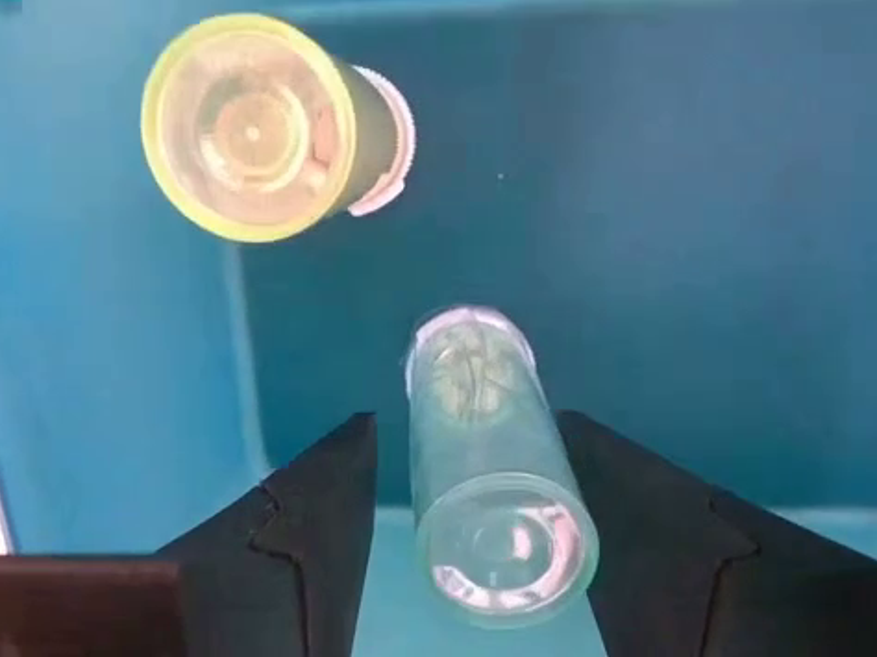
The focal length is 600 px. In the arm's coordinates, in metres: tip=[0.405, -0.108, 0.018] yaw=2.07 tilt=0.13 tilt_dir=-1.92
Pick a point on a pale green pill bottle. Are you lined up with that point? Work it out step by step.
Pale green pill bottle: pixel (491, 465)
Spot straight below the gripper: (468, 433)
Offset right in the image: about 0.002 m
Offset up in the image: about 0.009 m (measured parallel to the ground, though from here the point appears below the landing spot)
Image right, in the arm's axes = (cos(yaw), sin(yaw)) = (cos(2.07), sin(2.07)) = (-0.479, 0.878)
Image up, in the arm's axes = (-sin(yaw), cos(yaw)) = (-0.878, -0.479)
Move = offset right * image right + offset up * image up = 0.002 * (-0.479, 0.878) + 0.009 * (-0.878, -0.479) = (-0.009, -0.003) m
Target = tip + move = (0.405, -0.108) + (-0.009, -0.003) = (0.396, -0.111) m
Distance to move = sqrt((-0.009)^2 + (-0.003)^2) = 0.009 m
Lined up (within 0.02 m)? 0.009 < 0.02, so yes
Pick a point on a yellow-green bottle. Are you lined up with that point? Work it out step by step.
Yellow-green bottle: pixel (259, 123)
Spot straight below the gripper: (468, 433)
Offset right in the image: about -0.023 m
Offset up in the image: about 0.050 m
Image right, in the arm's axes = (cos(yaw), sin(yaw)) = (cos(2.07), sin(2.07)) = (-0.479, 0.878)
Image up, in the arm's axes = (-sin(yaw), cos(yaw)) = (-0.878, -0.479)
Move = offset right * image right + offset up * image up = -0.023 * (-0.479, 0.878) + 0.050 * (-0.878, -0.479) = (-0.033, -0.044) m
Target = tip + move = (0.405, -0.108) + (-0.033, -0.044) = (0.372, -0.152) m
Distance to move = sqrt((-0.033)^2 + (-0.044)^2) = 0.055 m
Lined up (within 0.02 m)? 0.055 >= 0.02, so no
